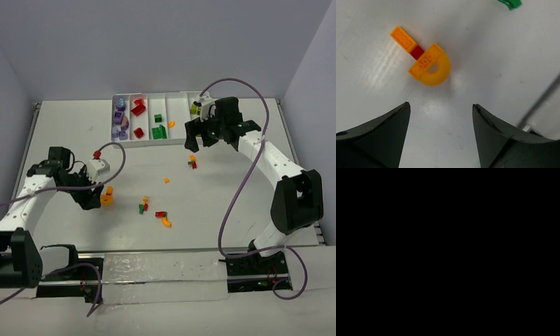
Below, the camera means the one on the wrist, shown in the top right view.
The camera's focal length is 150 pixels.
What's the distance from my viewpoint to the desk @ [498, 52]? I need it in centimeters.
22.3
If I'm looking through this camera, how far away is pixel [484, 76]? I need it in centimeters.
22.9
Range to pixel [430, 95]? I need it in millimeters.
223
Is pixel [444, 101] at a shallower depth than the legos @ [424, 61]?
no
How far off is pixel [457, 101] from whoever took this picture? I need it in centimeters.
23.2
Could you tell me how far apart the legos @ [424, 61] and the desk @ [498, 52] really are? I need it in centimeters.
11.0
